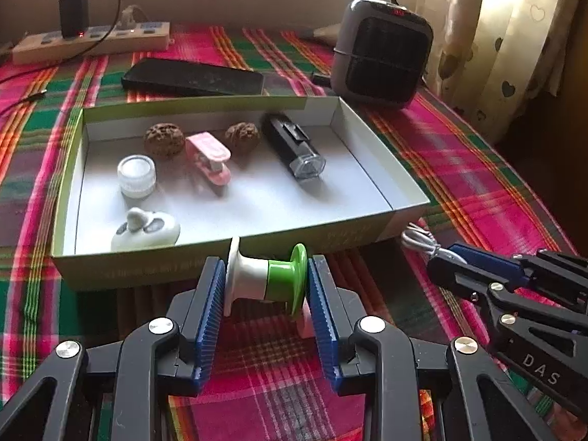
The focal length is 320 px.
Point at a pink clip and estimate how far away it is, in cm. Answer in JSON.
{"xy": [205, 152], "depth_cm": 22.0}
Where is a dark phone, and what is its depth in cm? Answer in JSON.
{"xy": [160, 75], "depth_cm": 32.8}
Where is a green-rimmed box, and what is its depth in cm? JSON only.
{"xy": [365, 198], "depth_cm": 24.8}
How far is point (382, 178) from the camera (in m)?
0.25
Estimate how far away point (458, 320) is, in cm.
17.7
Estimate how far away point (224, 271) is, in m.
0.11
